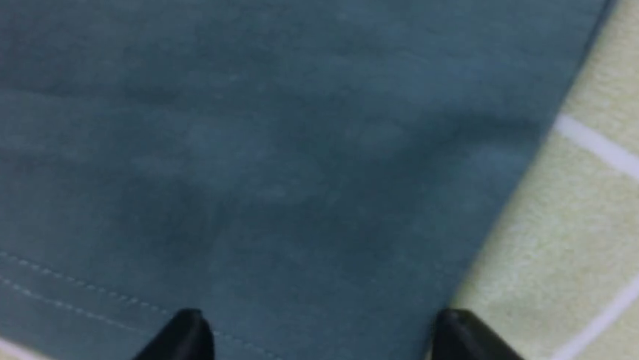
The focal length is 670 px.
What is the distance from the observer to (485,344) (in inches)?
3.95

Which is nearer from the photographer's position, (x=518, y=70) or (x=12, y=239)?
(x=518, y=70)

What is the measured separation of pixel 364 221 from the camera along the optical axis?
119 mm

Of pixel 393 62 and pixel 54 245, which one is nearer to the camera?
pixel 393 62

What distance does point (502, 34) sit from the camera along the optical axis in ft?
0.340

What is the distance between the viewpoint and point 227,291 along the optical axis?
0.424 feet

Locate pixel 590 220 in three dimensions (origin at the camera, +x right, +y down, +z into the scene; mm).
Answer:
(46, 7, 114)

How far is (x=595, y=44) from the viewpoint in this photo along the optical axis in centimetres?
10.3

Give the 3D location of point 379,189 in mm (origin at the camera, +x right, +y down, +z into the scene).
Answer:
(10, 2, 116)

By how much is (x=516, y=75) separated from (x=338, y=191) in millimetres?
35

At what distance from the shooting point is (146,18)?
0.365ft

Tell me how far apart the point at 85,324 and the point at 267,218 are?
4.8cm

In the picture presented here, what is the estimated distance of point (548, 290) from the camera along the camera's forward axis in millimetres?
121

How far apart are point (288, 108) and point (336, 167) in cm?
1.3

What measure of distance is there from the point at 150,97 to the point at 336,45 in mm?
34

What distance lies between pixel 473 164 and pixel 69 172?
0.074 metres

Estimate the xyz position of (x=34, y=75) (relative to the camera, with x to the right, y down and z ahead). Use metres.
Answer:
(-0.050, -0.018, 0.118)

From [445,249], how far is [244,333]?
0.144 ft

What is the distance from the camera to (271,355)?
13.4cm

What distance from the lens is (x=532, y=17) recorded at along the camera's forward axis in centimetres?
10.2
